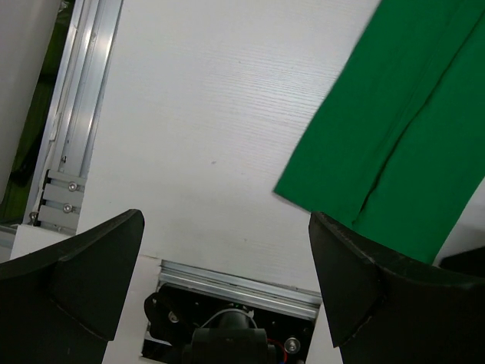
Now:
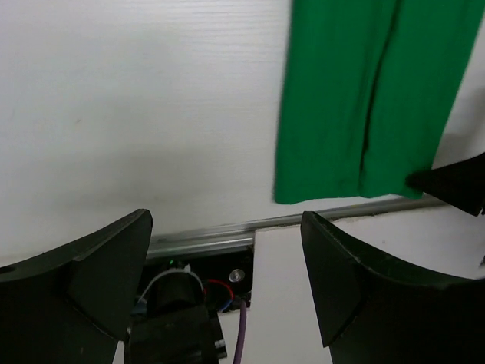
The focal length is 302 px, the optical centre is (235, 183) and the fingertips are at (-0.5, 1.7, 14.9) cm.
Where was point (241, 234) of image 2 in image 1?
[305, 304]
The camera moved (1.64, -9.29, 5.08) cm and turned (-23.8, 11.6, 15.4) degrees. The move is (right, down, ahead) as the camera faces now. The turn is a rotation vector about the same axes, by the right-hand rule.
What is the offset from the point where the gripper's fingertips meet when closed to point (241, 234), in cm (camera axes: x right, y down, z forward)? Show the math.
Match in image 1: (305, 304)
Lens distortion: small
Without the rotation = (305, 304) rotated by (23.8, -11.6, -15.4) degrees = (251, 159)
Parallax in y = 159 - 234 = -75 px
Pixels from centre = 159 - 183 = -24 px
Depth = (focal length * move down - pixels from centre * move ahead) / parallax = (302 * (-9.29) - (-24) * 5.08) / (-75) = (-2805.58 - (-121.92)) / (-75) = -2683.66 / (-75) = 35.8 cm
Right of the camera = (x - centre x) * depth / focal length = (241 - 235) * 35.8 / 302 = 0.7 cm
Down from the camera = (y - centre y) * depth / focal length = (234 - 183) * 35.8 / 302 = 6.0 cm
From the fingertips = (right, down, depth) - fingertips = (0.7, 6.0, 35.8) - (-0.5, 1.7, 14.9) = (1.2, 4.3, 20.9) cm
Between the fingers? no
